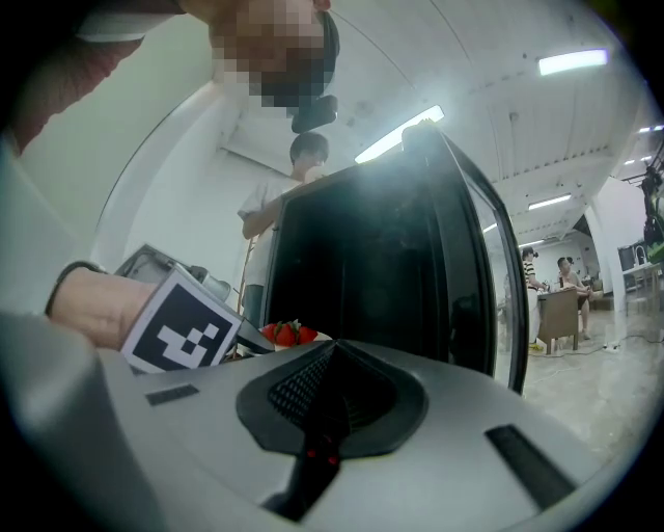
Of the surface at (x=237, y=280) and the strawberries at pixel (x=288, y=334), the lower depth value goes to the strawberries at pixel (x=288, y=334).
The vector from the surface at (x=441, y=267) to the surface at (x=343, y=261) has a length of 16.7 inches.
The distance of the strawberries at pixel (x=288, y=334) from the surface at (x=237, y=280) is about 71.4 inches.
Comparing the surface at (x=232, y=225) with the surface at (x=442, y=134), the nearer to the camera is the surface at (x=442, y=134).
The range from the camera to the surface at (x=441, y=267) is 6.8 inches.
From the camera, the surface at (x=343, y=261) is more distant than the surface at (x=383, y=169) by 12.5 inches.
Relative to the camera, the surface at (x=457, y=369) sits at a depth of 2.2 inches.
